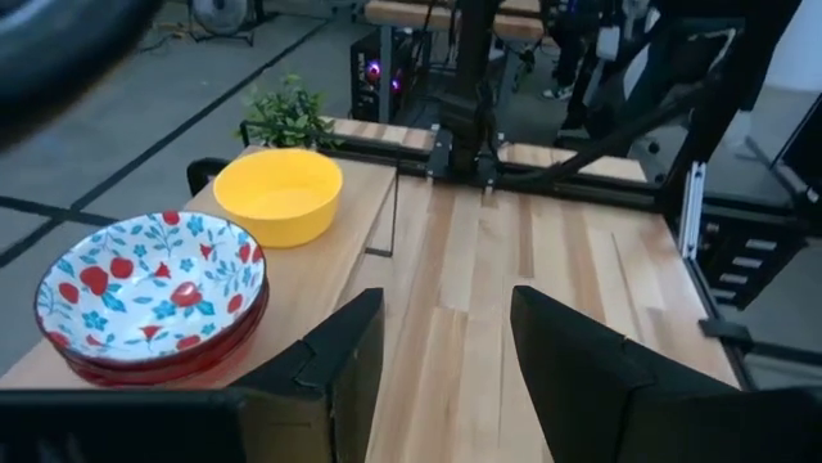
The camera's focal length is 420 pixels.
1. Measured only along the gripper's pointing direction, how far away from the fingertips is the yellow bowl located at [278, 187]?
0.327m.
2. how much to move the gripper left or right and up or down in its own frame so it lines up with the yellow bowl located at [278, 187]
Left: 0.153m, down: 0.045m.
